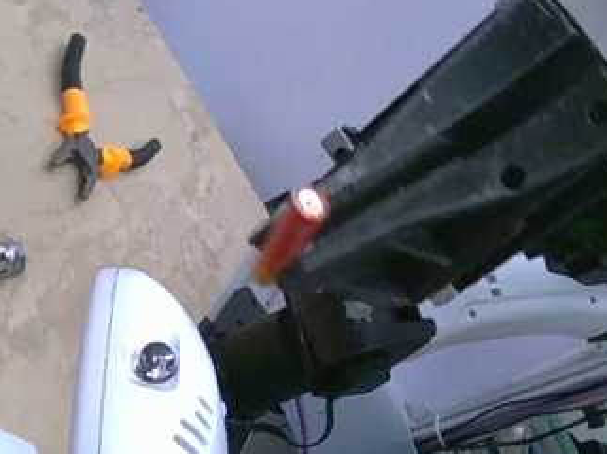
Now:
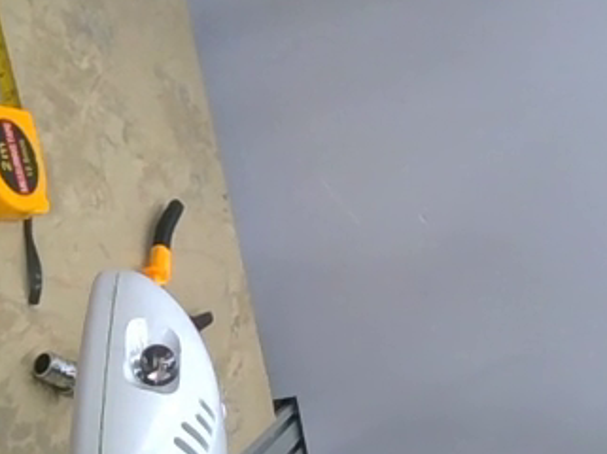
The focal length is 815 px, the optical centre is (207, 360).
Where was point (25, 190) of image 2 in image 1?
out of view
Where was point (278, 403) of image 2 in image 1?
[271, 204]
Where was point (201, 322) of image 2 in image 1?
[147, 152]
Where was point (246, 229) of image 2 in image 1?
[179, 36]
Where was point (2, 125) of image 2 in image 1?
out of view
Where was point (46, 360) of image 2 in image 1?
out of view
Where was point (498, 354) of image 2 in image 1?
hidden
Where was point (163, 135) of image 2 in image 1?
out of view
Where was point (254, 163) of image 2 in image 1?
out of view
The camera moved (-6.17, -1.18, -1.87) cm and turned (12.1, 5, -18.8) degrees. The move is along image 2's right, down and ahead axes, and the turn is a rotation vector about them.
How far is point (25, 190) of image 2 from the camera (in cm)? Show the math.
Same point in image 1: out of view, so can't triangulate
Depth by eye ≈ 42.1 cm
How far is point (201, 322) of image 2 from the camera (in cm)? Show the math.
Same point in image 1: (147, 152)
Lens distortion: small
Corrected for the turn = (147, 152) rotated by (-12.1, -5, 18.8) degrees = (120, 305)
Disparity in x = 120 - 201 = -81 px
Pixels from centre = 120 - 207 = -87 px
Depth = (focal length * move right - pixels from centre * move ahead) / disparity = (815 * (-6.17) - (-87) * (-1.87)) / (-81) = (-5028.55 - 162.69) / (-81) = -5191.24 / (-81) = 64.1 cm
